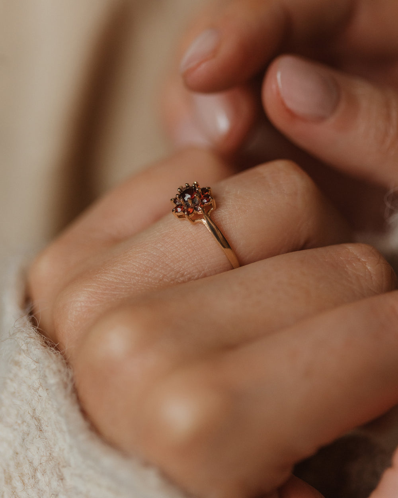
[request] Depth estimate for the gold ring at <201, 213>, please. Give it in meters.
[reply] 0.116
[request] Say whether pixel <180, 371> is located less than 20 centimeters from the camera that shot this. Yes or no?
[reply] Yes
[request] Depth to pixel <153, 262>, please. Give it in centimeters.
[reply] 11.4
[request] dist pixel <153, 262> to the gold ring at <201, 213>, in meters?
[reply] 0.013
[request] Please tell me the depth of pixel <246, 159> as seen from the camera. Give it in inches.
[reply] 6.0
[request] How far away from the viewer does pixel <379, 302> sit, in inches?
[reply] 3.9
